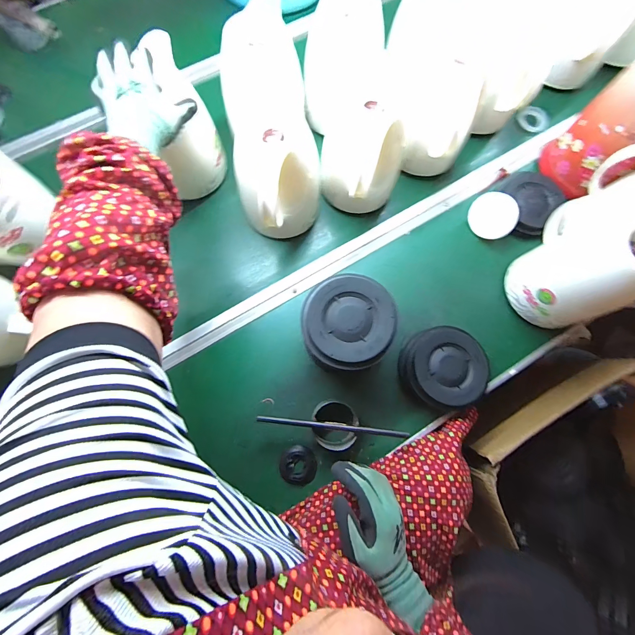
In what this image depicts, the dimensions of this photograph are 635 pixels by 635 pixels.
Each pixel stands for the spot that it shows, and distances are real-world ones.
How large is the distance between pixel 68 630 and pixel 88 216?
0.894 feet

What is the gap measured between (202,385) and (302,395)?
0.590 ft

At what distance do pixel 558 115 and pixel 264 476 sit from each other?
1087 millimetres

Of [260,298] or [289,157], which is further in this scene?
[260,298]

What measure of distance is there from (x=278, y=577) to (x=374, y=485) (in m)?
0.214

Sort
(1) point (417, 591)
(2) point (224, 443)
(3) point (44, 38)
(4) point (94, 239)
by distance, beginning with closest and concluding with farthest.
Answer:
(4) point (94, 239) < (1) point (417, 591) < (2) point (224, 443) < (3) point (44, 38)

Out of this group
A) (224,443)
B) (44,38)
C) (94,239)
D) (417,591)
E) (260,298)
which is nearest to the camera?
(94,239)

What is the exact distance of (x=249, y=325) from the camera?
23.19 inches

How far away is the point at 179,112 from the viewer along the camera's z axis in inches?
16.96

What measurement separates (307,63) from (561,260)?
589mm

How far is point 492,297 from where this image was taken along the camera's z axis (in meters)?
0.608

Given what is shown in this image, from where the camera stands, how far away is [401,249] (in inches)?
24.78

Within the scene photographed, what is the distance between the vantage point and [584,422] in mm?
752

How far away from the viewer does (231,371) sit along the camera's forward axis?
1.852 feet

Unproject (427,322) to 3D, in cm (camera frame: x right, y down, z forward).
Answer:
(21.2, 0.9, 59.1)

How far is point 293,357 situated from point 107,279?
0.360m

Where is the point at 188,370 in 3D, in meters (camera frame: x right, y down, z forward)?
(-0.231, 0.094, 0.547)

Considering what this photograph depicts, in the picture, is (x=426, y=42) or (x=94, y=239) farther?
(x=426, y=42)

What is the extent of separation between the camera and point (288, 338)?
58.1 cm

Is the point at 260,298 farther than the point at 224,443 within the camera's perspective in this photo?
Yes

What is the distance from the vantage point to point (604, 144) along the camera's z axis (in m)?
0.575

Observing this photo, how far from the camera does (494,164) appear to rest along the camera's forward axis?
2.289 feet

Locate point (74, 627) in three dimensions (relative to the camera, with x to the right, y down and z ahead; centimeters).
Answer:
(-9.9, 12.6, 12.5)
